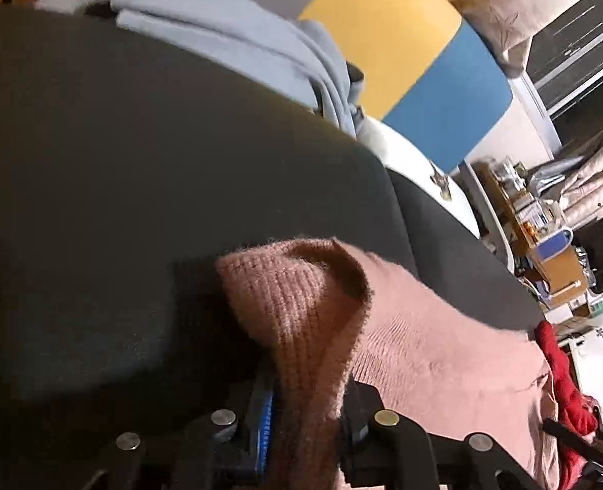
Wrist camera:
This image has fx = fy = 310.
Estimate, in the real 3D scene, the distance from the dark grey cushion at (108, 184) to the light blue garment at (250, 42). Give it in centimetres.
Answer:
About 47.4 centimetres.
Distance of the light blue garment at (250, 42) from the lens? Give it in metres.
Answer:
About 0.479 metres.
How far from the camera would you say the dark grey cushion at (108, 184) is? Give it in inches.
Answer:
About 5.7 inches.
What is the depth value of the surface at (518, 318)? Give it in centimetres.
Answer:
About 47.8 centimetres.
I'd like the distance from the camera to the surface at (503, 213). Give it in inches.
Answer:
About 47.5 inches.
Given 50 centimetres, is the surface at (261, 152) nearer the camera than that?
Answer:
Yes.
